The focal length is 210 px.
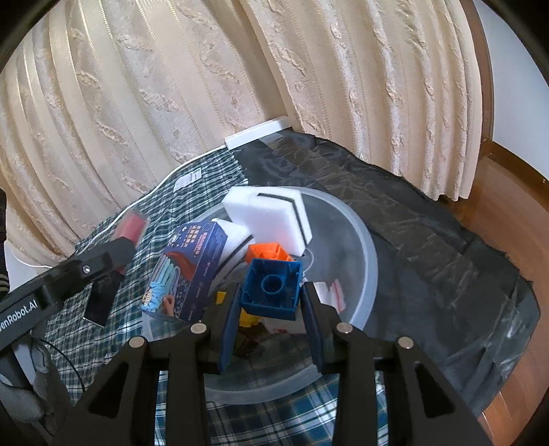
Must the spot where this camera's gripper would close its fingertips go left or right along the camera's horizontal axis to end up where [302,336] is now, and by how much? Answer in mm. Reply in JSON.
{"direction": "right", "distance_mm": 24}

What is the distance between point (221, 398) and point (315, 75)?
63.6cm

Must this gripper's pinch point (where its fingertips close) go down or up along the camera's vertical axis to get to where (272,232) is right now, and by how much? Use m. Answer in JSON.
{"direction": "up", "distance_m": 0.038}

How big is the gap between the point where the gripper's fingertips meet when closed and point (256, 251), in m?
0.063

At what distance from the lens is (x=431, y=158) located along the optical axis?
67.0cm

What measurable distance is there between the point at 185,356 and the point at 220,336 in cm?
1.8

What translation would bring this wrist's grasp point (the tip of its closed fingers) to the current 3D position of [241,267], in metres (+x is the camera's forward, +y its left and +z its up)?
(0.088, 0.032, 0.002)

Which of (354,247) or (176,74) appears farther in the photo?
(176,74)

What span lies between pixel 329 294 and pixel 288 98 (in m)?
0.456

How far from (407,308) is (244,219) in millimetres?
173

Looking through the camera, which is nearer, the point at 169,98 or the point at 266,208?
the point at 266,208

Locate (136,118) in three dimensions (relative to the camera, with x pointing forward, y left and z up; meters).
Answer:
(0.395, 0.344, 0.296)

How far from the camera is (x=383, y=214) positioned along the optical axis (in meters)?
0.206

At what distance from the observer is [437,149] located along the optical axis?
0.694 meters

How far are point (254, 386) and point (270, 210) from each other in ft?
0.478

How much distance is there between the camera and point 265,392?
3.85 inches

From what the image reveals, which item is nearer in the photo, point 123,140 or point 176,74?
point 176,74

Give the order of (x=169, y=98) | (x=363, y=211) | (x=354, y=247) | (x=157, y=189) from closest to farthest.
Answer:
(x=354, y=247)
(x=363, y=211)
(x=169, y=98)
(x=157, y=189)

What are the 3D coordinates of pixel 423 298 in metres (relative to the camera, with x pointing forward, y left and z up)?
(0.129, -0.121, -0.051)

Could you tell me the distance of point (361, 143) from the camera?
0.531m

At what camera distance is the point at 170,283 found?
16.1cm

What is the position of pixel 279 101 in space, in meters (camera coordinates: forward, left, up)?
(0.488, -0.024, 0.358)

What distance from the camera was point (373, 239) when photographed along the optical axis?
0.188 metres

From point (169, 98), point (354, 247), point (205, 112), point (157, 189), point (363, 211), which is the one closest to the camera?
point (354, 247)

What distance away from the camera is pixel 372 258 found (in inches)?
5.60

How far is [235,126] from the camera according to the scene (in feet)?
1.732

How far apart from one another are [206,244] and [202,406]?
0.488 ft
